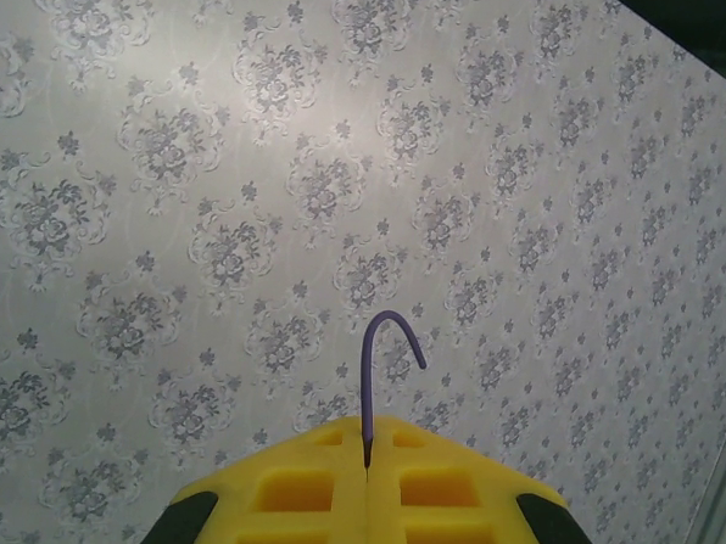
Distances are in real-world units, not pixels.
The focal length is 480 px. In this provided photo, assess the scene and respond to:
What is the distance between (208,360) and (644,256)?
500mm

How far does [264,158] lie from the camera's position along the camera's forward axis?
346 mm

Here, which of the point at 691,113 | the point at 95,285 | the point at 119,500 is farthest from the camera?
the point at 691,113

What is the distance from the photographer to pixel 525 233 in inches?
18.63

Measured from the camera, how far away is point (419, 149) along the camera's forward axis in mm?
400

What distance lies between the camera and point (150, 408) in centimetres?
35.3

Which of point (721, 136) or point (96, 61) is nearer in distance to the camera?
point (96, 61)

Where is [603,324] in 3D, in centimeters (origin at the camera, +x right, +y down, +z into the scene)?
(28.1, 6.1, 56.0)

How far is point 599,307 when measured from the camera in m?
0.549

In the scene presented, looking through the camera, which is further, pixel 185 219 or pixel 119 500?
pixel 119 500

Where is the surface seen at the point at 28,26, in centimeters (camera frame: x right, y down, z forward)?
(-19.3, -14.2, 26.9)

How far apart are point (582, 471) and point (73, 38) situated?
2.255 ft

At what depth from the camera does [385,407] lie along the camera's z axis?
44.9cm

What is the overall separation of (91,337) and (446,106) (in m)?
0.325

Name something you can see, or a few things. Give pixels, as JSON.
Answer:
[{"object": "pinched strand", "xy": [369, 362]}]

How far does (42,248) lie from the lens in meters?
0.299

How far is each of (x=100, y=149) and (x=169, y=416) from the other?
199 mm

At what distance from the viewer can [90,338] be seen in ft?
1.063
